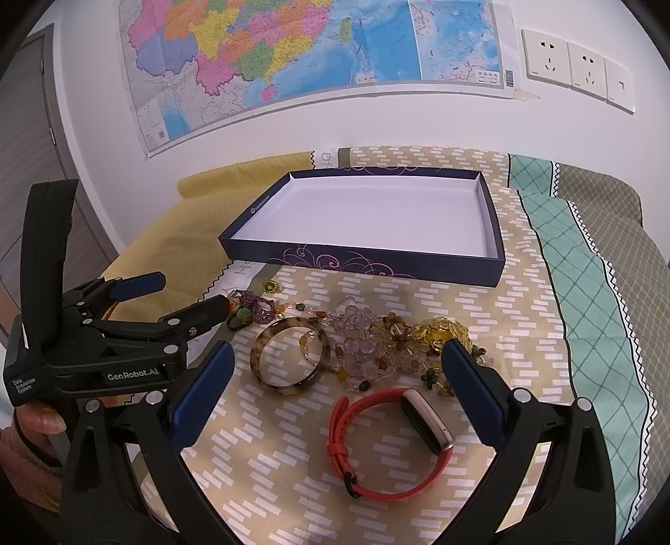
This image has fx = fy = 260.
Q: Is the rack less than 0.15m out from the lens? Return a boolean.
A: No rack in view, so I can't say.
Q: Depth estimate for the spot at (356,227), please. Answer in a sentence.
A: The spot at (356,227) sits about 0.290m away.
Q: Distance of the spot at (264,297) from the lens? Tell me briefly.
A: 0.236m.
